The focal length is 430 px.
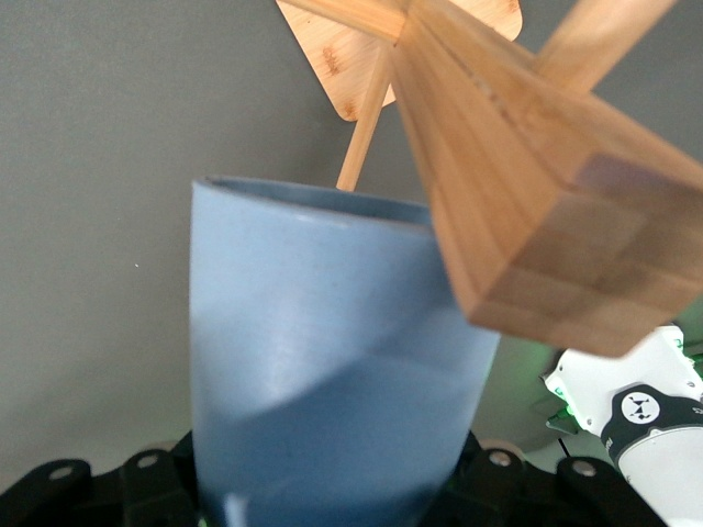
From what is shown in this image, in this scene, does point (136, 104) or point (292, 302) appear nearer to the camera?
point (292, 302)

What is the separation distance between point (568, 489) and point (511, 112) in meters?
0.086

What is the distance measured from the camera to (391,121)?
0.381m

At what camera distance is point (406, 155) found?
40.3 cm

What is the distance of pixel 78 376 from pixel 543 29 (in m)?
0.684

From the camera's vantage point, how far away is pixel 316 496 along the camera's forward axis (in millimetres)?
92

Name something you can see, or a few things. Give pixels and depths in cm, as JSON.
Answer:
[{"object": "cup", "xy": [328, 361], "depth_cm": 8.2}]

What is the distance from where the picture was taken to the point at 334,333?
80 millimetres

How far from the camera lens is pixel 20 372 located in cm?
57.8

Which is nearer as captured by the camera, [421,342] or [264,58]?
[421,342]

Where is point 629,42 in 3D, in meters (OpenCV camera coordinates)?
(0.050, -0.040, 0.076)

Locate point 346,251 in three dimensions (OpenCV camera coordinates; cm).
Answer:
(-0.1, -0.2, 7.5)

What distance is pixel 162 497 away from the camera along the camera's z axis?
89mm

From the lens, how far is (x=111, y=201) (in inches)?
16.62

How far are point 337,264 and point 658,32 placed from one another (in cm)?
41.5

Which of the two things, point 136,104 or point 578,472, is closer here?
point 578,472

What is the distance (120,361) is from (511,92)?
63.0cm

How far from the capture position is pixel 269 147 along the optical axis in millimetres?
393
